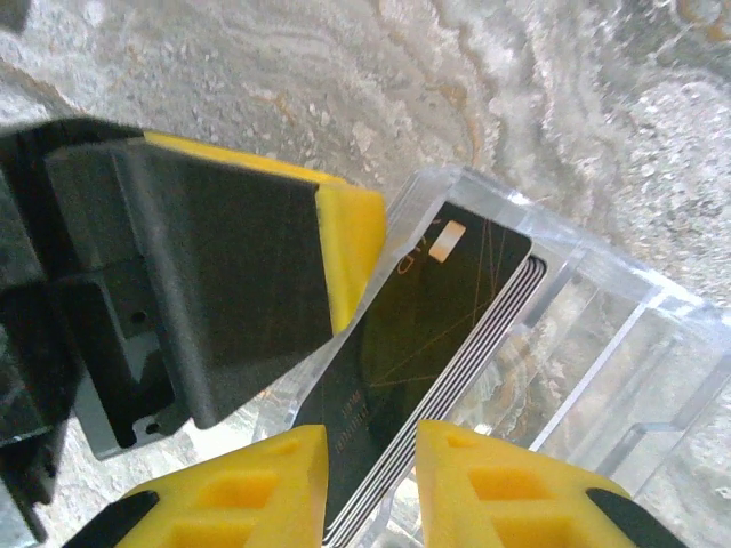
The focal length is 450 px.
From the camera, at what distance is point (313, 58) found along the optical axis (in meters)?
0.162

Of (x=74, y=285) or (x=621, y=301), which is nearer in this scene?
(x=74, y=285)

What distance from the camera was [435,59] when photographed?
15.3 cm

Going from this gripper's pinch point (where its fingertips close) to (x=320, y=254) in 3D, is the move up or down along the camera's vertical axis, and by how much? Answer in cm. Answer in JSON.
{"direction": "up", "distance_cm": 4.0}

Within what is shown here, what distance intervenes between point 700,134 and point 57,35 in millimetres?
243

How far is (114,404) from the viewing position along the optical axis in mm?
90

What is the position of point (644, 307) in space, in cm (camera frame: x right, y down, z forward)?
(8.7, 1.0, 13.9)

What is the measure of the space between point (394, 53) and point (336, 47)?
22 mm

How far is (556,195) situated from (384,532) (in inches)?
5.10

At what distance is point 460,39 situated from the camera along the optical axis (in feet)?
0.495

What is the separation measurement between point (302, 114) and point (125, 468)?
155 millimetres

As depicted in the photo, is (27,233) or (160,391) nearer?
(27,233)

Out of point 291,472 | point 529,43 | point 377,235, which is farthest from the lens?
point 529,43

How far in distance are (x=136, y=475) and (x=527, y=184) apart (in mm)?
184

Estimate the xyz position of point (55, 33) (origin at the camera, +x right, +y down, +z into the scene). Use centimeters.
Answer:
(-13.0, -10.1, 18.4)

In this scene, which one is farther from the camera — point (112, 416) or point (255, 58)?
point (255, 58)

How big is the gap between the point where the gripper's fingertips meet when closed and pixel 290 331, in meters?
0.029

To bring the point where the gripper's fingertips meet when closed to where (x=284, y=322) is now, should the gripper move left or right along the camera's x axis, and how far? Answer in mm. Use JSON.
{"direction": "left", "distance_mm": 19}

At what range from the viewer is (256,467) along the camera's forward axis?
72 millimetres

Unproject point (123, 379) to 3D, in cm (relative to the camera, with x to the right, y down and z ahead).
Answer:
(-4.9, 2.1, 8.9)

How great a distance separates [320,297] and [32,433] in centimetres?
5.5

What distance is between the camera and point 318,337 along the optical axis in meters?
0.101

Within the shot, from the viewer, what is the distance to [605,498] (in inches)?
2.38

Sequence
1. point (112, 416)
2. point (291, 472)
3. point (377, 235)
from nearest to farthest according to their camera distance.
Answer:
point (291, 472) < point (112, 416) < point (377, 235)

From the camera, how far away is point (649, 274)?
0.139 metres

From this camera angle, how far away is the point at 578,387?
0.143 metres

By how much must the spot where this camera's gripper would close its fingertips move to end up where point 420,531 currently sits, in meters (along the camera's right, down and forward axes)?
(0.018, 0.053, 0.060)
